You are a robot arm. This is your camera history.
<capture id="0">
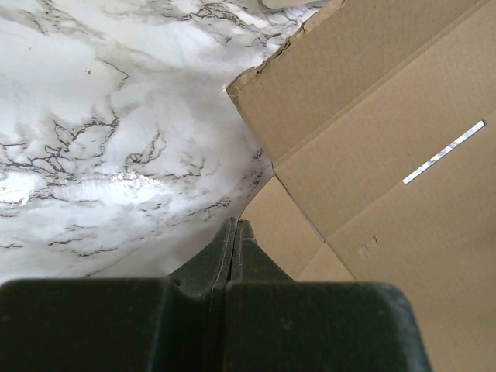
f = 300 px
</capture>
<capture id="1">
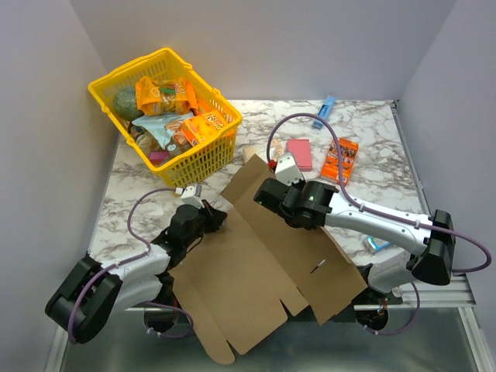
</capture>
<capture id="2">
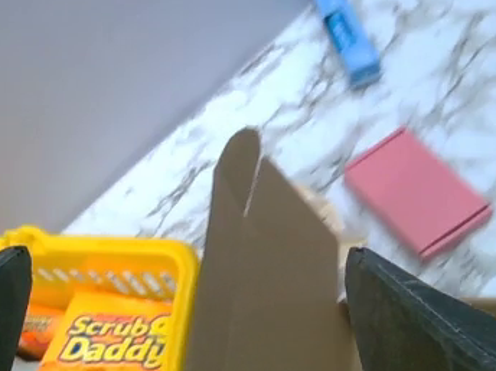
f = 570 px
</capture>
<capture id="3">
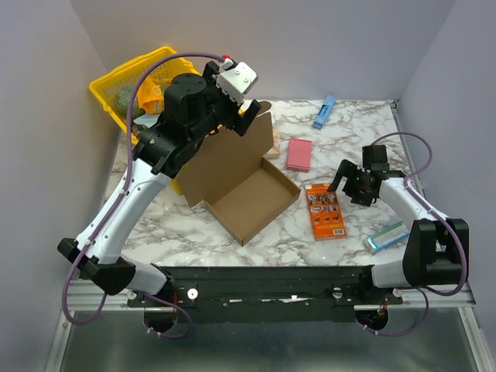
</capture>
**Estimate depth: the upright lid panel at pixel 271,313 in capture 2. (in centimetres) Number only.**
38.6

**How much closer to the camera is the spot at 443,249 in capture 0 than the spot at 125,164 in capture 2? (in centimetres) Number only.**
51.8

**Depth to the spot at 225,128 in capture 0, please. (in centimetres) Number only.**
20.6

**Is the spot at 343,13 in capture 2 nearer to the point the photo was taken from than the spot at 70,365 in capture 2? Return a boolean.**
false

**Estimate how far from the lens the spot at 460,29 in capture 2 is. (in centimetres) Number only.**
68.6

